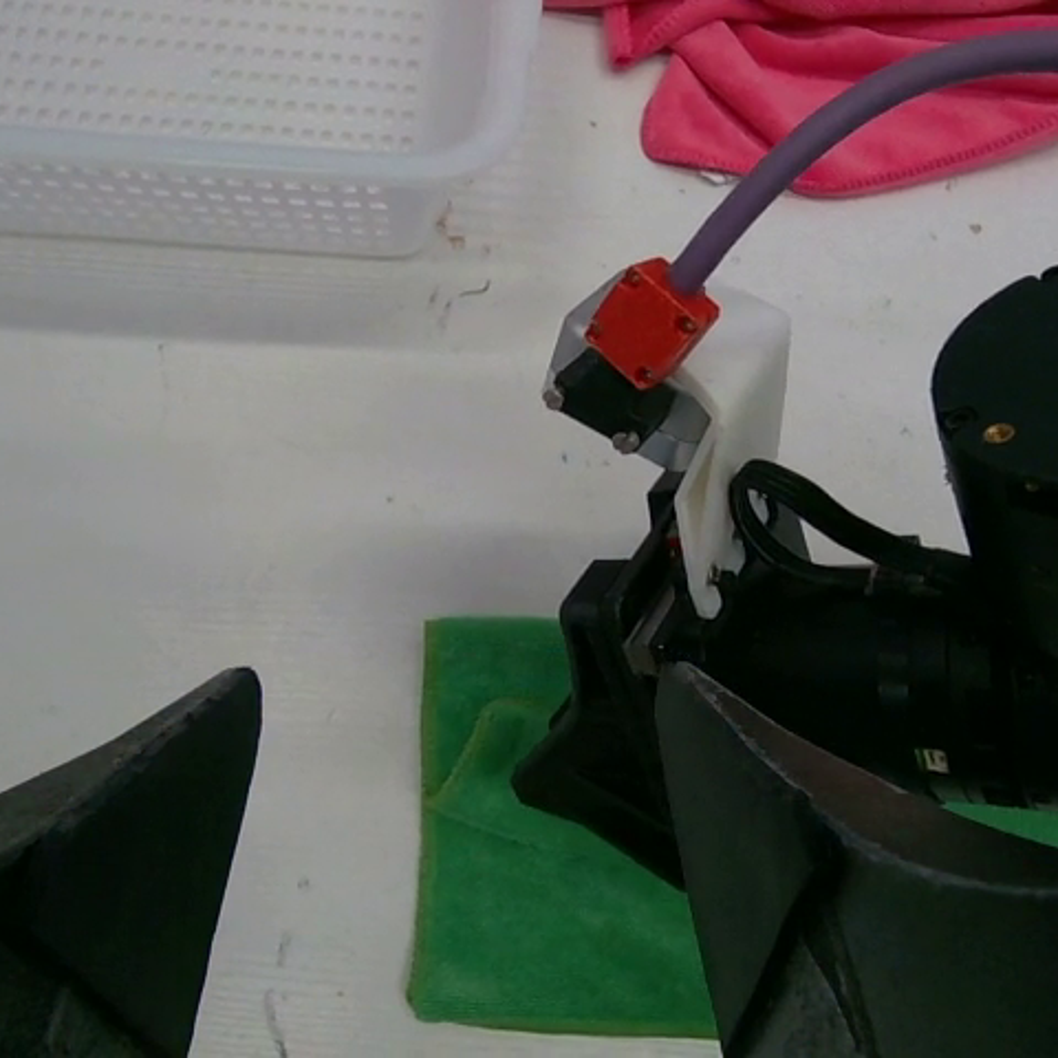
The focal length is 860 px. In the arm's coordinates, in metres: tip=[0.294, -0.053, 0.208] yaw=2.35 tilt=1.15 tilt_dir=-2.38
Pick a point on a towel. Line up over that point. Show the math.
Towel: at (754, 65)
Where the gripper would land: (453, 752)
Error right in the picture ≈ 0.146 m
Error up in the picture ≈ 0.337 m
Picture right, in the arm's axes = (cos(yaw), sin(yaw)) = (cos(2.35), sin(2.35)) = (-0.703, 0.711)
Picture up, in the arm's axes = (-sin(yaw), cos(yaw)) = (-0.711, -0.703)
Move = error right × picture right + error up × picture up = 0.146 × (-0.703, 0.711) + 0.337 × (-0.711, -0.703) = (-0.342, -0.133) m
Target = tip + move = (0.294, -0.053) + (-0.342, -0.133) = (-0.048, -0.186) m
Distance to move = √((-0.342)² + (-0.133)²) = 0.367 m
Already lined up (within 0.02 m)? 0.367 ≥ 0.02, so no
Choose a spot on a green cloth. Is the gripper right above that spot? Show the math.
Green cloth: at (545, 935)
Where the gripper would land: (453, 752)
Error right in the picture ≈ 0.035 m
Error up in the picture ≈ -0.066 m
Picture right, in the arm's axes = (cos(yaw), sin(yaw)) = (cos(2.35), sin(2.35)) = (-0.703, 0.711)
Picture up, in the arm's axes = (-sin(yaw), cos(yaw)) = (-0.711, -0.703)
Move = error right × picture right + error up × picture up = 0.035 × (-0.703, 0.711) + (-0.066) × (-0.711, -0.703) = (0.022, 0.071) m
Target = tip + move = (0.294, -0.053) + (0.022, 0.071) = (0.316, 0.018) m
Distance to move = √(0.022² + 0.071²) = 0.074 m
Lined up (within 0.02 m)? 0.074 ≥ 0.02, so no
